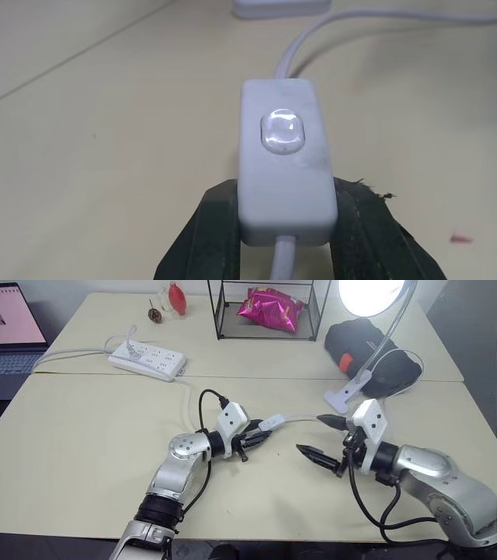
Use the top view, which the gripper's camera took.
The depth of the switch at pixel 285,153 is 0.086 meters.
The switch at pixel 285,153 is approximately 0.023 meters in width.
